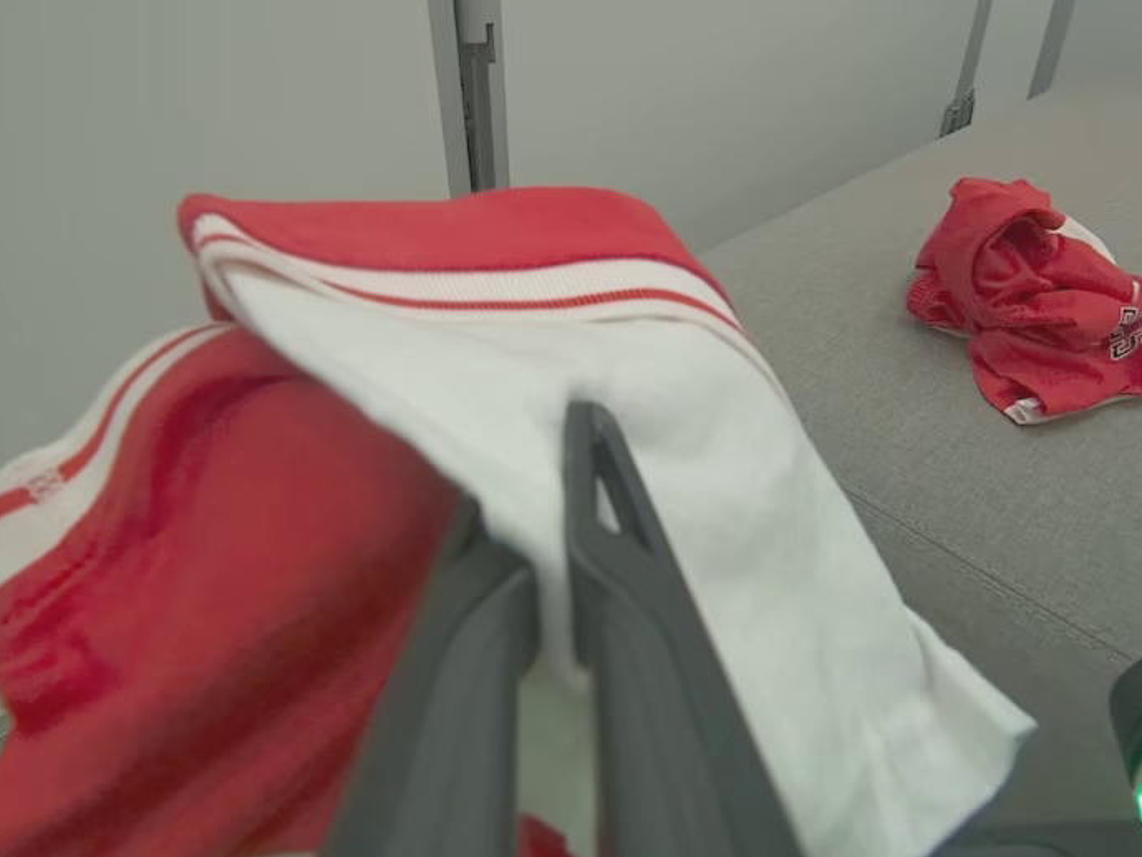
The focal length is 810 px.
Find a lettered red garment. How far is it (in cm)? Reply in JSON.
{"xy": [1073, 325], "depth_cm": 44.8}
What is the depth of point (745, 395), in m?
0.127
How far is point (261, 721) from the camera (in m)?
0.106
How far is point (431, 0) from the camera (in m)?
0.670
